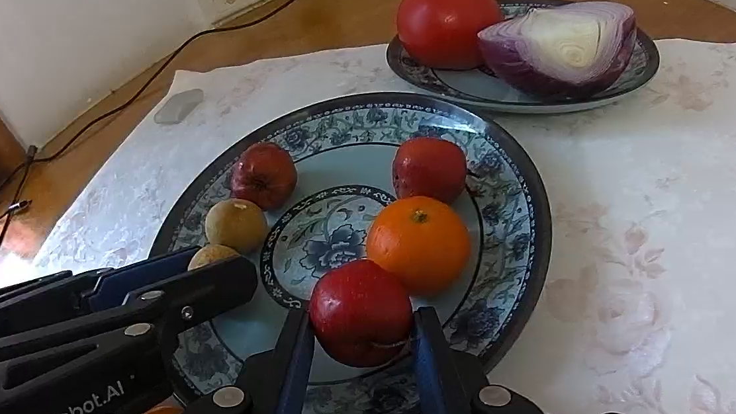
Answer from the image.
Measure the cut red onion at [578, 47] to the red apple at [357, 309], straight line.
a: 34 millimeters b: 69 millimeters c: 142 millimeters
-> c: 142 millimeters
Please check if the red apple at [357, 309]'s width goes beyond 43 millimeters.
a: No b: Yes
-> a: No
If I'm looking through this camera, how far away is the blue patterned plate at [343, 142]?
a: 998 millimeters b: 212 millimeters c: 98 millimeters d: 460 millimeters
-> b: 212 millimeters
how far away is the tomato at [442, 14] from the blue patterned plate at [343, 142]
a: 40 millimeters b: 62 millimeters c: 94 millimeters d: 145 millimeters
-> c: 94 millimeters
